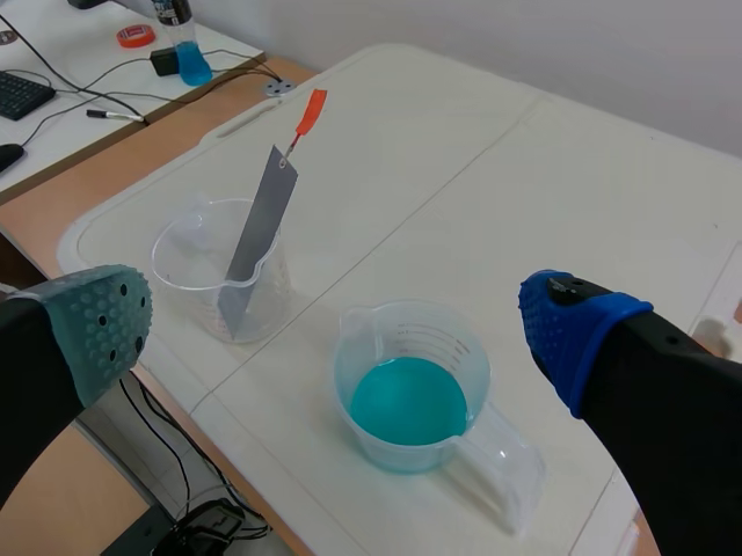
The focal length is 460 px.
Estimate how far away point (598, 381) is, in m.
0.088
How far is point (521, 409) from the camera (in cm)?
33.8
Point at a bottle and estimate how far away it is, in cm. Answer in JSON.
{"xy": [179, 22], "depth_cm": 91.8}
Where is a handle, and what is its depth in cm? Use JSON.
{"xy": [493, 446], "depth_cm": 29.2}
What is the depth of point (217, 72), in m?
1.039
